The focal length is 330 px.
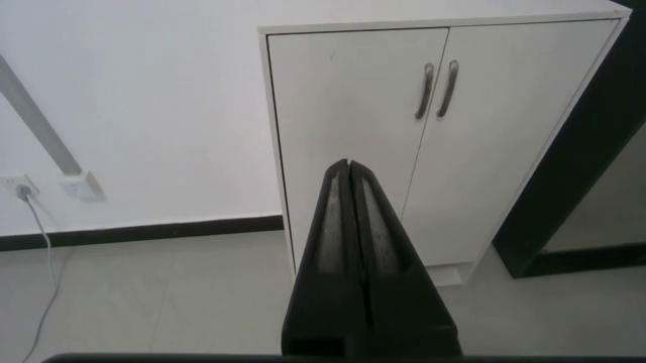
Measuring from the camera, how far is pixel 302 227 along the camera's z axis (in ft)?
2.302

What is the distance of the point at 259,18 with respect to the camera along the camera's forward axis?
0.633m

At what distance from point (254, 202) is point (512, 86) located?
0.761 m

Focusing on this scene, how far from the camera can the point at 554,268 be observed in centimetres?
103.3

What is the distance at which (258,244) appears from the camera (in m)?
1.105

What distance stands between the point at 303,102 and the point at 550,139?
471 millimetres

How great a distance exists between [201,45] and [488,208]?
0.720 meters

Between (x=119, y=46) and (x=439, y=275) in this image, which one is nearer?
(x=119, y=46)

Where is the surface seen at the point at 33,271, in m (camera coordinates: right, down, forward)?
(-0.911, 0.277, 1.045)

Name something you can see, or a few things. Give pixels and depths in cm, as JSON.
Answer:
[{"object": "handles", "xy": [449, 89], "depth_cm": 50.6}]

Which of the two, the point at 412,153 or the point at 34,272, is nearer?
the point at 412,153

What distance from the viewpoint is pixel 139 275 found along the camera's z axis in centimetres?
103.1

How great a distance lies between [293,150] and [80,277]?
3.030 feet

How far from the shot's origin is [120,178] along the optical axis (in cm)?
92.9

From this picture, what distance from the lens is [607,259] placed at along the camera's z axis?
106.2 centimetres

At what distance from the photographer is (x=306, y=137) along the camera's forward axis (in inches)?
21.08

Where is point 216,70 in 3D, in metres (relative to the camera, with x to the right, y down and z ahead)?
(-0.232, -0.256, 0.736)

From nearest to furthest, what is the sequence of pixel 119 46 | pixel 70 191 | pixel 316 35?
pixel 316 35, pixel 119 46, pixel 70 191
